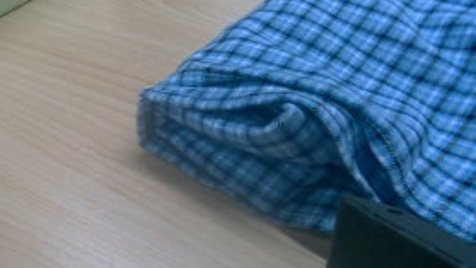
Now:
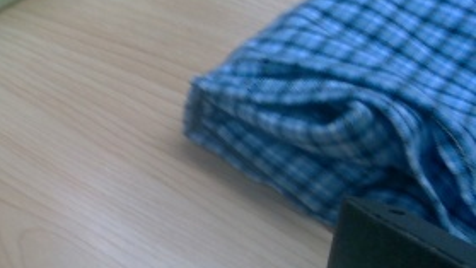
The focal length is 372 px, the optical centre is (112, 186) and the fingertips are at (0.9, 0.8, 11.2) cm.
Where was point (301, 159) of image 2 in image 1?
[248, 162]
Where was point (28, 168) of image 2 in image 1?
out of view
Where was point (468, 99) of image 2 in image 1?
[400, 98]
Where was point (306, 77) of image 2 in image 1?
[246, 84]
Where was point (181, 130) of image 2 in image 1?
[137, 142]
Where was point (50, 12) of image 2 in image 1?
[13, 35]
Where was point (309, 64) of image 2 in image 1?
[248, 70]
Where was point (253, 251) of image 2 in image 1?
[207, 255]
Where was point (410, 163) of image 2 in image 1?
[343, 158]
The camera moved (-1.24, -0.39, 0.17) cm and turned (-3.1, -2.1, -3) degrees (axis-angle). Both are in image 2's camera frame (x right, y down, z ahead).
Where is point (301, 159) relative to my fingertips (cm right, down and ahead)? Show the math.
Match in image 1: (248, 162)
Lens distortion: small
Without the rotation = (248, 162) rotated by (3.1, 2.1, 3) degrees = (266, 149)
Parallax in x = 266 − 301 = -35 px
Pixels from centre = 266 − 112 = 154 px
Depth = (focal length × move right − pixels from centre × move ahead) / parallax = (372 × (-1.24) − 154 × 0.17) / (-35) = (-461.28 − 26.18) / (-35) = -487.46 / (-35) = 13.9 cm
Right of the camera = (x − centre x) × depth / focal length = (301 − 112) × 13.9 / 372 = 7.1 cm
Down from the camera = (y − centre y) × depth / focal length = (159 − 186) × 13.9 / 372 = -1.0 cm
Offset = (right, down, depth) − fingertips = (7.1, -1.0, 13.9) − (0.9, 0.8, 11.2) = (6.2, -1.8, 2.7) cm
Between the fingers? no
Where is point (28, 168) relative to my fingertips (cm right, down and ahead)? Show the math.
Match in image 1: out of view, so can't triangulate
Depth ≈ 18.2 cm
Right of the camera = (x − centre x) × depth / focal length = (28 − 112) × 18.2 / 372 = -4.1 cm
Down from the camera = (y − centre y) × depth / focal length = (168 − 186) × 18.2 / 372 = -0.9 cm
Offset = (right, down, depth) − fingertips = (-4.1, -0.9, 18.2) − (0.9, 0.8, 11.2) = (-5.0, -1.7, 7.0) cm
Between the fingers? no
